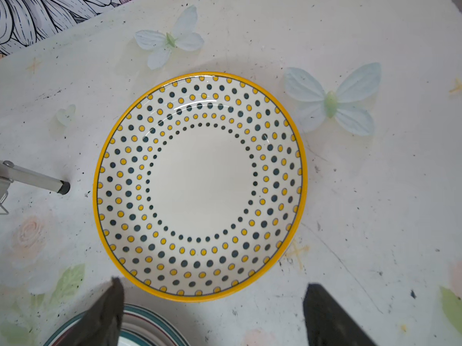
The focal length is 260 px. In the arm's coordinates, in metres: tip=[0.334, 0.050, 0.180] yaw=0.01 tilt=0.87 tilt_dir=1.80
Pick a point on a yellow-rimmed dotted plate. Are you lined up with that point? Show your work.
Yellow-rimmed dotted plate: at (199, 186)
Spot straight below the gripper: (256, 275)
Offset right in the image ≈ -0.059 m
Offset up in the image ≈ 0.080 m
Image right, in the arm's axes = (cos(yaw), sin(yaw)) = (cos(0.01), sin(0.01)) = (1.000, 0.010)
Image up, in the arm's axes = (-sin(yaw), cos(yaw)) = (-0.010, 1.000)
Move = offset right * image right + offset up * image up = -0.059 * (1.000, 0.010) + 0.080 * (-0.010, 1.000) = (-0.060, 0.079) m
New position = tip + move = (0.334, 0.050) + (-0.060, 0.079) = (0.274, 0.129) m
Length of the move = sqrt((-0.060)^2 + 0.079^2) = 0.099 m
Lined up (within 0.02 m)? 0.099 >= 0.02, so no
